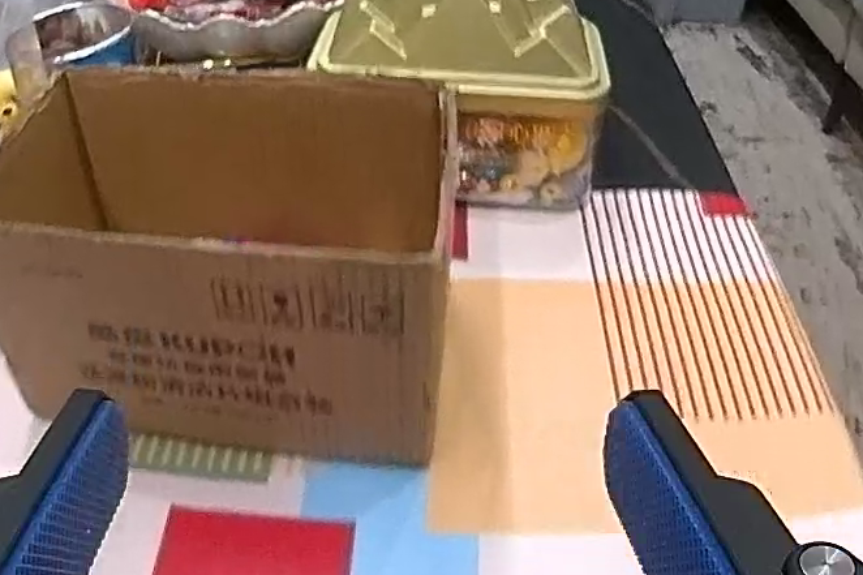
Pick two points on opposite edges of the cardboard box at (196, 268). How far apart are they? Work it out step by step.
True size ≈ 20.1 cm
Endpoints: (184, 436), (212, 73)
Size in the image = √((212 - 184)² + (436 - 73)²) = 364 px
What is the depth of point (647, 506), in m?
0.103
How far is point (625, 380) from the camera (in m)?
0.443
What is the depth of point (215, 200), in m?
0.494
